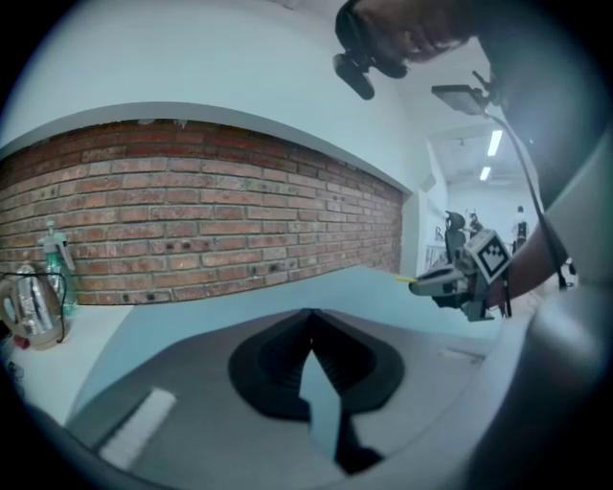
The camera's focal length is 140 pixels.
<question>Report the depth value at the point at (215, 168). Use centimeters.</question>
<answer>Around 43.9 cm.</answer>
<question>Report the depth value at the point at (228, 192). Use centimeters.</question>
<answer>Around 48.0 cm.</answer>
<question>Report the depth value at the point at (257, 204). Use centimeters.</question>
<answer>Around 54.7 cm.</answer>
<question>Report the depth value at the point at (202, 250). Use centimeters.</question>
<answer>Around 44.6 cm.</answer>
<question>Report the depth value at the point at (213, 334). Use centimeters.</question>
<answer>Around 6.5 cm.</answer>
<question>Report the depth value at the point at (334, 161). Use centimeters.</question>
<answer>Around 76.7 cm.</answer>
